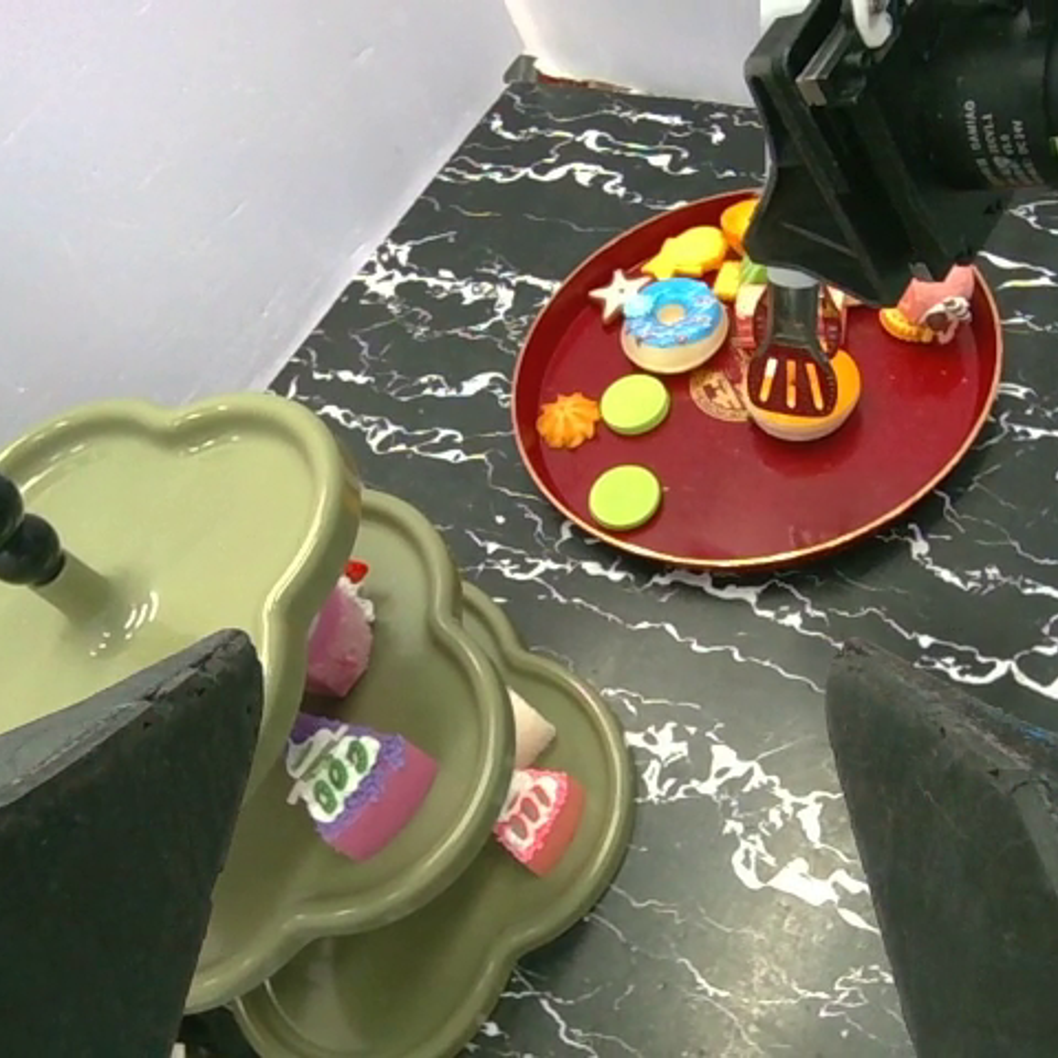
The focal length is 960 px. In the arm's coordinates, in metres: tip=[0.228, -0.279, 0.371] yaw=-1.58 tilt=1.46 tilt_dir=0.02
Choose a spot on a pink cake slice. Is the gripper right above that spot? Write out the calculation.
Pink cake slice: at (362, 772)
Spot straight below the gripper: (757, 982)
Error right in the picture ≈ -0.129 m
Error up in the picture ≈ 0.057 m
Picture right, in the arm's axes = (cos(yaw), sin(yaw)) = (cos(-1.58), sin(-1.58)) = (-0.009, -1.000)
Picture up, in the arm's axes = (-sin(yaw), cos(yaw)) = (1.000, -0.009)
Move = error right × picture right + error up × picture up = -0.129 × (-0.009, -1.000) + 0.057 × (1.000, -0.009) = (0.058, 0.128) m
Target = tip + move = (0.228, -0.279) + (0.058, 0.128) = (0.286, -0.151) m
Distance to move = √(0.058² + 0.128²) = 0.141 m
Lined up (within 0.02 m)? 0.141 ≥ 0.02, so no
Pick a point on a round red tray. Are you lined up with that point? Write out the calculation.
Round red tray: at (770, 501)
Spot straight below the gripper: (757, 982)
Error right in the picture ≈ 0.038 m
Error up in the picture ≈ 0.257 m
Picture right, in the arm's axes = (cos(yaw), sin(yaw)) = (cos(-1.58), sin(-1.58)) = (-0.009, -1.000)
Picture up, in the arm's axes = (-sin(yaw), cos(yaw)) = (1.000, -0.009)
Move = error right × picture right + error up × picture up = 0.038 × (-0.009, -1.000) + 0.257 × (1.000, -0.009) = (0.257, -0.040) m
Target = tip + move = (0.228, -0.279) + (0.257, -0.040) = (0.485, -0.319) m
Distance to move = √(0.257² + (-0.040)²) = 0.260 m
Lined up (within 0.02 m)? 0.260 ≥ 0.02, so no
